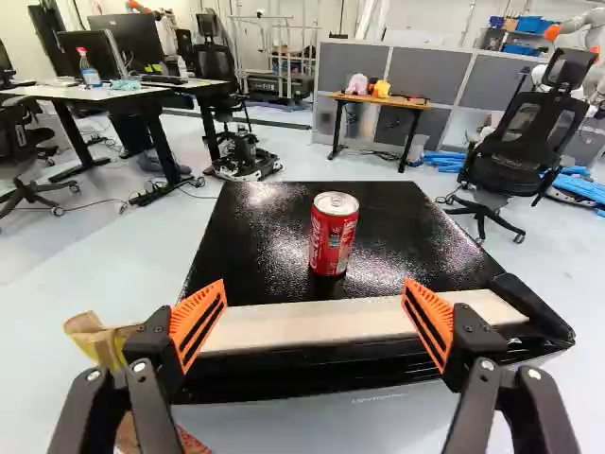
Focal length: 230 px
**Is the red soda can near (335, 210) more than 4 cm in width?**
Yes.

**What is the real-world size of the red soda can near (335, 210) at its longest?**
Looks like 11 cm.

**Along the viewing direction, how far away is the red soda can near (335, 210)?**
Depth: 26 cm.

